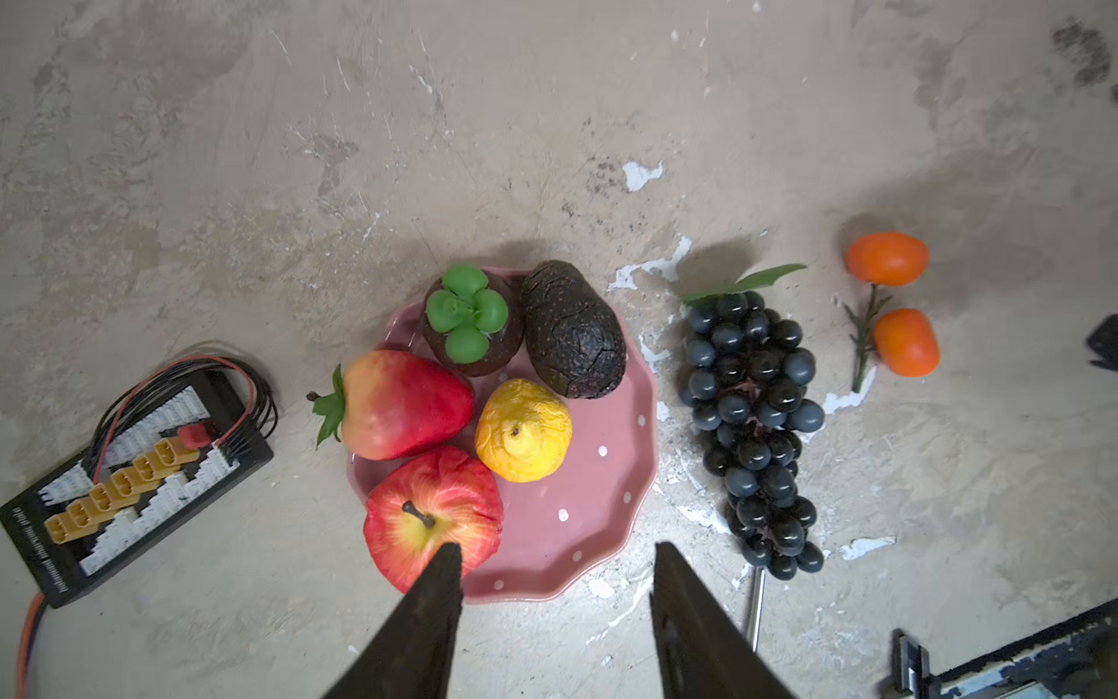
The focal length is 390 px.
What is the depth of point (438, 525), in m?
0.19
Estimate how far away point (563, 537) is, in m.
0.26
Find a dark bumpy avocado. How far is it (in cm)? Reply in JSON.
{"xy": [572, 328], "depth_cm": 20.9}
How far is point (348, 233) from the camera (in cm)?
27.6
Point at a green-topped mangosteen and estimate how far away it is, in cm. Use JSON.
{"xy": [471, 307], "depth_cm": 20.5}
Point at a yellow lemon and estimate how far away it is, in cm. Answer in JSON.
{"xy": [522, 438], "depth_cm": 20.0}
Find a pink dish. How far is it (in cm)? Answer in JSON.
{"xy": [572, 513], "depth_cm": 25.8}
